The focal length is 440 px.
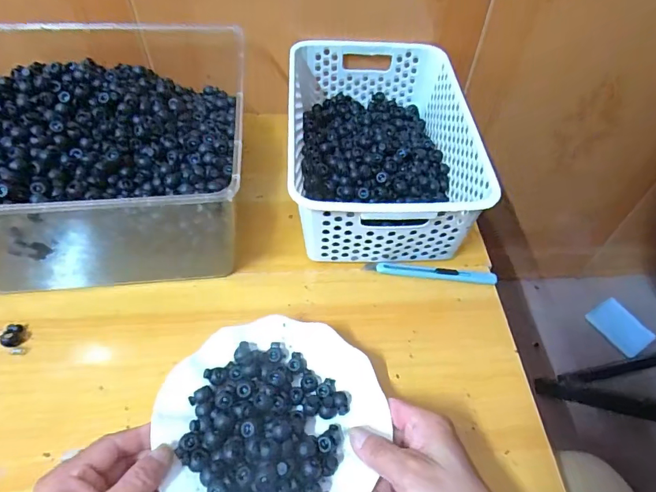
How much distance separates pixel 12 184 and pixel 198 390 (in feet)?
0.865

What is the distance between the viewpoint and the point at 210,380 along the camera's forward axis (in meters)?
0.386

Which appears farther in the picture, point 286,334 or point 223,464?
point 286,334

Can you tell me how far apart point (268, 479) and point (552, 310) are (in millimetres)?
1015

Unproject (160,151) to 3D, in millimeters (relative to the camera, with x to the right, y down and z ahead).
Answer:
(-181, -103, 491)

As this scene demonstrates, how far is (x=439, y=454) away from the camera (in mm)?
309

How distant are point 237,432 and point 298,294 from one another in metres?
0.168

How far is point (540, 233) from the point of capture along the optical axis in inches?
53.76

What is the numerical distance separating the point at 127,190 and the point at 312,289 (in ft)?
0.730

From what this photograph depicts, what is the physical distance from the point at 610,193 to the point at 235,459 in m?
1.164

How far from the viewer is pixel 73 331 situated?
0.458 m

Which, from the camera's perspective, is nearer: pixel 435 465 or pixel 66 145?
pixel 435 465

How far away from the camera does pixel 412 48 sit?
0.594 m

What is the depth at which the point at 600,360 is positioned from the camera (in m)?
1.033

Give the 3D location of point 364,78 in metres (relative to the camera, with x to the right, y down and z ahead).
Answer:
(0.053, -0.238, 0.626)

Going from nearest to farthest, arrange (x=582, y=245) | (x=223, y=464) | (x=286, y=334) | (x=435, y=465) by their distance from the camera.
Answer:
(x=435, y=465) < (x=223, y=464) < (x=286, y=334) < (x=582, y=245)

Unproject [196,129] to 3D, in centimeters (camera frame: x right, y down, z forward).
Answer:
(-14.8, -13.2, 50.8)

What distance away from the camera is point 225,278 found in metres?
0.491

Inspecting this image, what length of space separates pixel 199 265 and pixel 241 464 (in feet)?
0.710

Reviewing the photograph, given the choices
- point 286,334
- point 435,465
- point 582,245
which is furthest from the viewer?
point 582,245

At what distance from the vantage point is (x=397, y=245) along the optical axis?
1.546 feet

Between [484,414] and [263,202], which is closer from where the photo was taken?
[484,414]

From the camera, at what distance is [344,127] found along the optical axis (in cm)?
57.5
